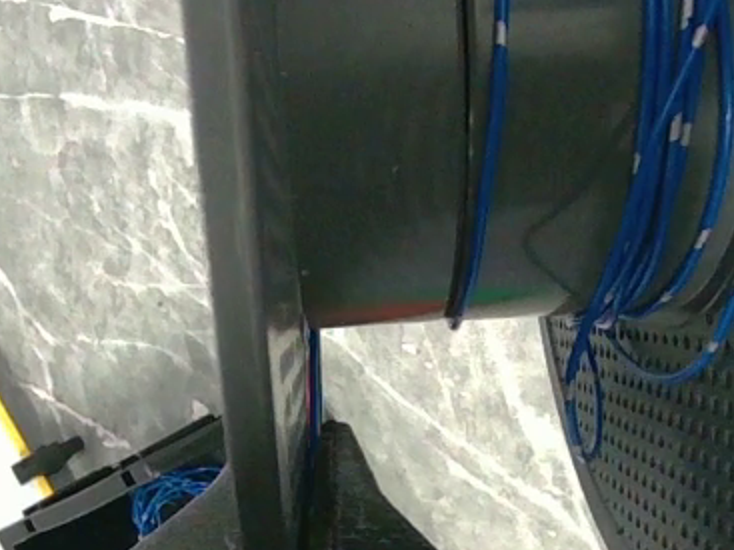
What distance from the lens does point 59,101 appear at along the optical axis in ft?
1.437

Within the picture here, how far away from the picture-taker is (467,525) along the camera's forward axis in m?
0.374

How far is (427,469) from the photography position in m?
0.378

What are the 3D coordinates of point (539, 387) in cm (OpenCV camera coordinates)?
(6.7, 4.4, 33.9)

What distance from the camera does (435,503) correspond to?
0.380m

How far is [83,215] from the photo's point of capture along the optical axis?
451mm

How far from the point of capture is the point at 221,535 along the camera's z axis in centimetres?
9.1

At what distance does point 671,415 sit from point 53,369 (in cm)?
42.6

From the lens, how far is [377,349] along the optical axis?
0.375 m

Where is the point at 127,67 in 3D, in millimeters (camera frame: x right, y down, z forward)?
(-112, -97, 409)

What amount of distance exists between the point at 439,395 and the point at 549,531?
0.072 m

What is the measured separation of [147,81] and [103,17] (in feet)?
0.124

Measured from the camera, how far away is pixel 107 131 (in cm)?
42.6

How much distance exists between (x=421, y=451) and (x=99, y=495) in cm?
14.5

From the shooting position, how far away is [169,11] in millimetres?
387

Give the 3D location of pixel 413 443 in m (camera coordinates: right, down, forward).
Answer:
(0.020, 0.074, 0.377)

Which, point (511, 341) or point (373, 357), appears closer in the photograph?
point (511, 341)

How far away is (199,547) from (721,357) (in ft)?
0.273
